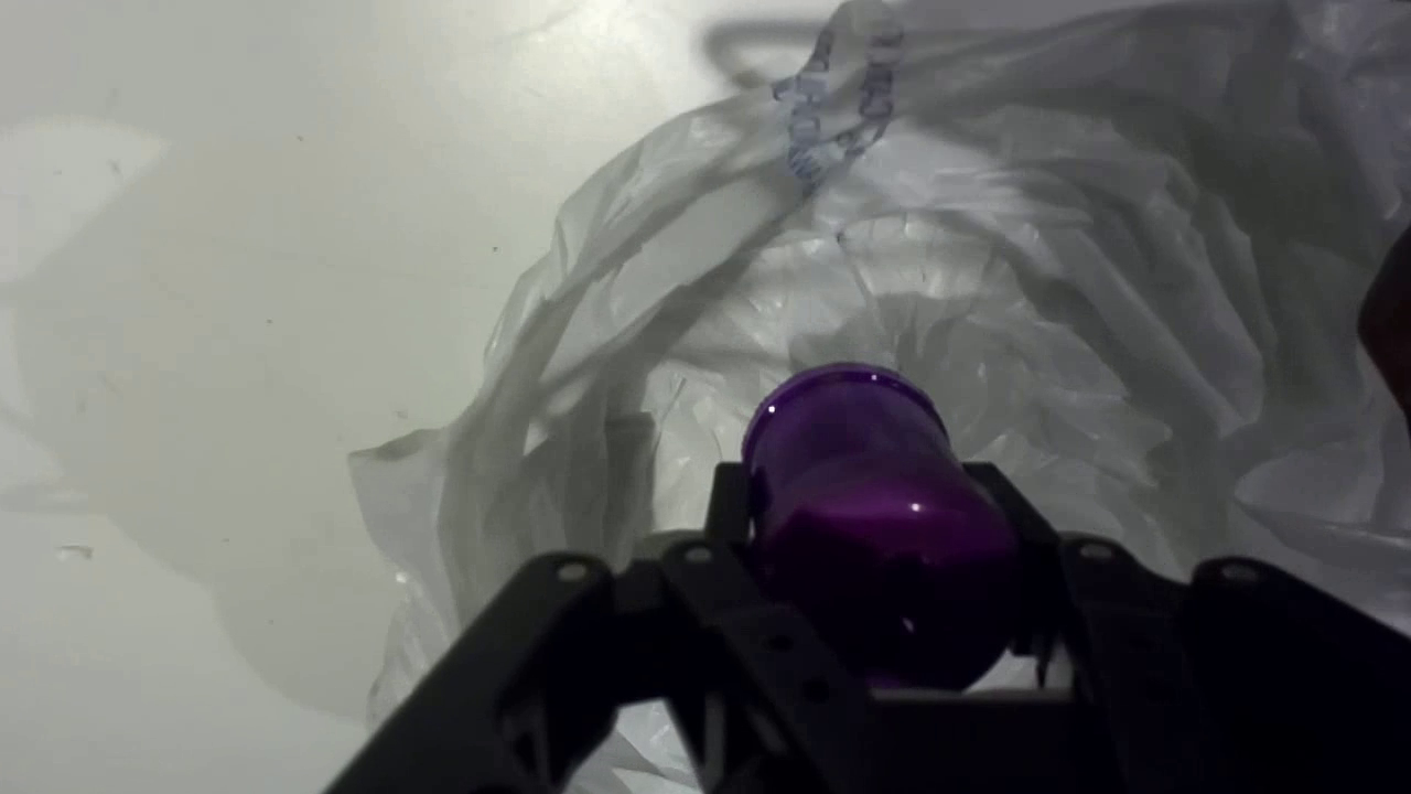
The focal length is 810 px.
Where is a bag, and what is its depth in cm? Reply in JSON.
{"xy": [1065, 216], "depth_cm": 22.0}
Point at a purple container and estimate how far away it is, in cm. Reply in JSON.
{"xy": [884, 538], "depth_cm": 13.0}
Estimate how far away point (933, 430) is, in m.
0.159
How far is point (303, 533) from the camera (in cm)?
31.5
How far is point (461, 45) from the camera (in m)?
0.233
